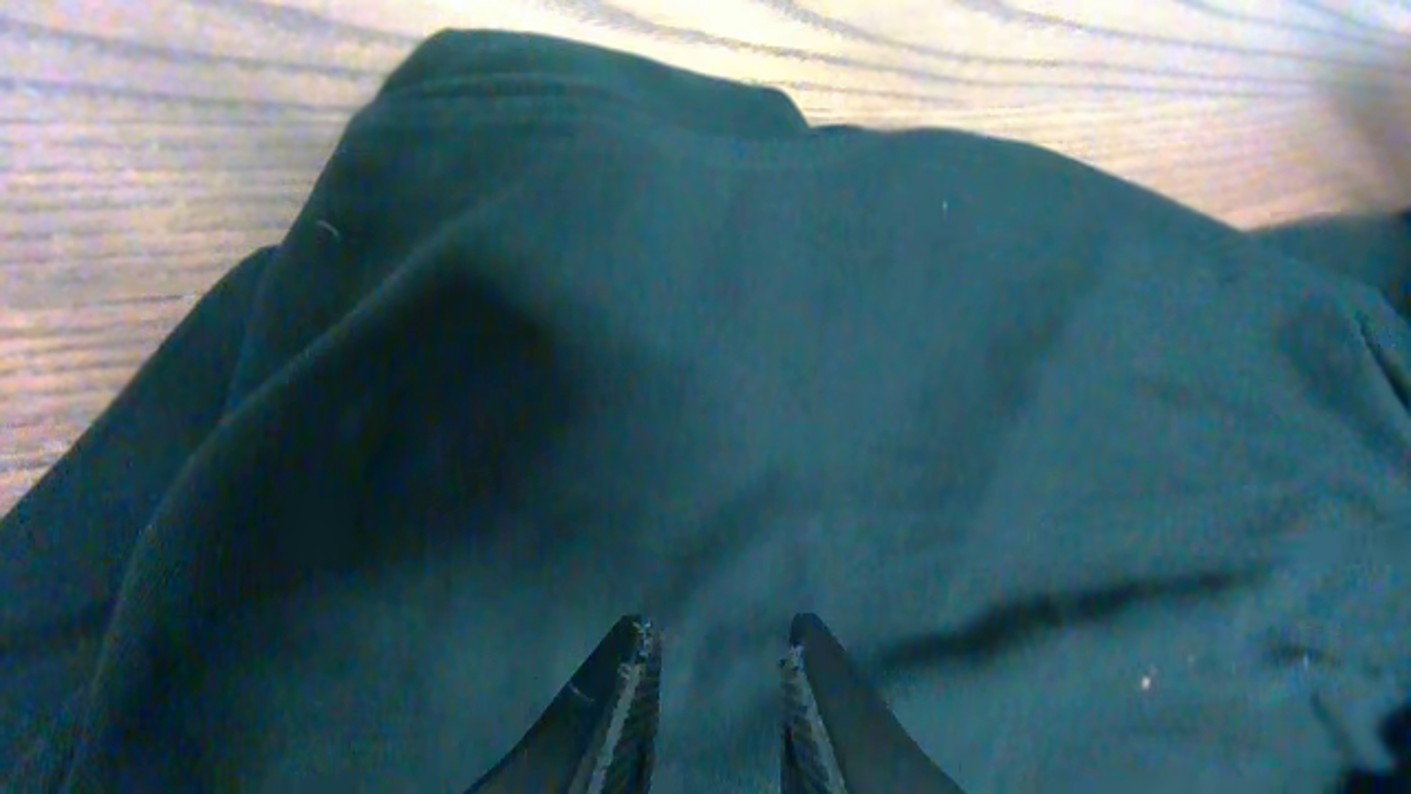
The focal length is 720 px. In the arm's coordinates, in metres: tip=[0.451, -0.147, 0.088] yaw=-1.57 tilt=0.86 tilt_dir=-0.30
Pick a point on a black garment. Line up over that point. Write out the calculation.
Black garment: at (673, 356)
Where the gripper would land: (586, 656)
Gap right in the picture ≈ 0.018 m
Gap up in the picture ≈ 0.080 m
Picture right, in the arm's axes = (cos(yaw), sin(yaw)) = (cos(-1.57), sin(-1.57)) = (0.001, -1.000)
Picture up, in the arm's axes = (-sin(yaw), cos(yaw)) = (1.000, 0.001)
Move = gap right · picture right + gap up · picture up = 0.018 · (0.001, -1.000) + 0.080 · (1.000, 0.001) = (0.080, -0.018) m
Goal = tip + move = (0.451, -0.147) + (0.080, -0.018) = (0.531, -0.165) m
Length of the move = √(0.080² + (-0.018)²) = 0.082 m
Lined up already (within 0.02 m)? 0.082 ≥ 0.02, so no
